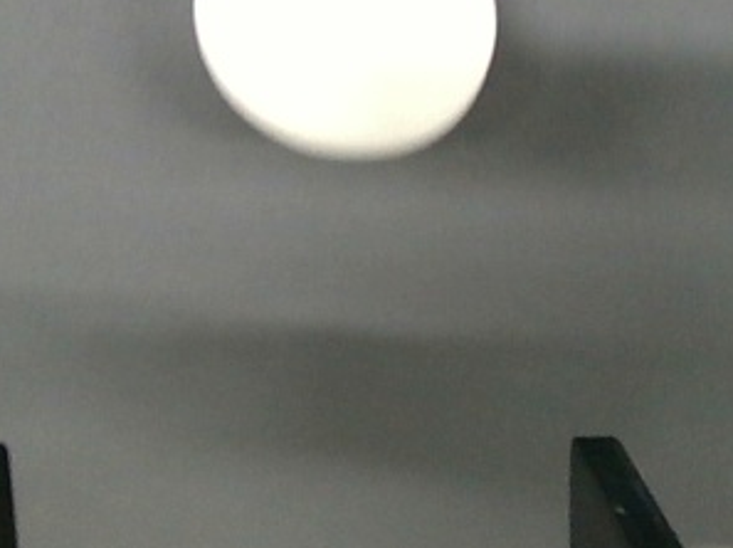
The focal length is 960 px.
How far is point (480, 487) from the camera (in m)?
0.258
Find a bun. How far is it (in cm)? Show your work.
Location: (344, 50)
Edges: (192, 20), (486, 76)
Span in pixels = √((486 - 192)² + (76 - 20)²) = 299 px
Actual span ≈ 6.3 cm
Depth = focal length × actual span / span in pixels = 960 × 6.3 / 299 = 20.2 cm
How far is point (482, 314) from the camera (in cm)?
24.4
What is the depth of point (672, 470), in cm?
25.5
